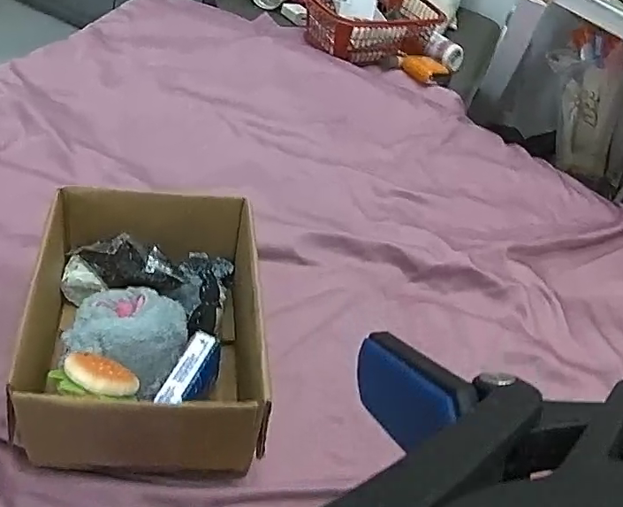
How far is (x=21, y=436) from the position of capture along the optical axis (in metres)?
0.363

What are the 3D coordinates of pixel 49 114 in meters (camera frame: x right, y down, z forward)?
(-0.272, -0.145, 0.640)

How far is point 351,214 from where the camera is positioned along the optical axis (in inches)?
25.84

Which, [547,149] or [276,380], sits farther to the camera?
[547,149]

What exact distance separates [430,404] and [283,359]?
1.340 ft

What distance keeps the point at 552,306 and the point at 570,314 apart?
27 mm

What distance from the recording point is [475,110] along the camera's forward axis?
1.068 metres

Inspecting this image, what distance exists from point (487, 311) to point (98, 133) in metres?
0.428

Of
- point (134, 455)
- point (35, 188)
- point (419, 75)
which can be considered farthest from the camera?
point (419, 75)

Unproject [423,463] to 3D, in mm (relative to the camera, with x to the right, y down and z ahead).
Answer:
(15, 26, 80)

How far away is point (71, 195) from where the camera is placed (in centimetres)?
47.7

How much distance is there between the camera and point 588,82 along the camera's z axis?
1.044 m

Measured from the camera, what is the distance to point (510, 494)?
7.1cm

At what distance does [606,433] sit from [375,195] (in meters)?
0.605

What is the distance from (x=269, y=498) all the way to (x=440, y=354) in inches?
8.07

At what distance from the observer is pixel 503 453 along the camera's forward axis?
8.7 cm

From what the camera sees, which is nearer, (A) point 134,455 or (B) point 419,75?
(A) point 134,455

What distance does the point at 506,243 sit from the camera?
2.143 feet

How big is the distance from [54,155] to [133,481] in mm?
350

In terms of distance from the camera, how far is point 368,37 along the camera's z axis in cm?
88.9

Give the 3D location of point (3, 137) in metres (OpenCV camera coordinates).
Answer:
(-0.308, -0.115, 0.604)

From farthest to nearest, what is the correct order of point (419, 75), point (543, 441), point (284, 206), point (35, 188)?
point (419, 75) > point (284, 206) > point (35, 188) > point (543, 441)

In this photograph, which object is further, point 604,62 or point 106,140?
point 604,62
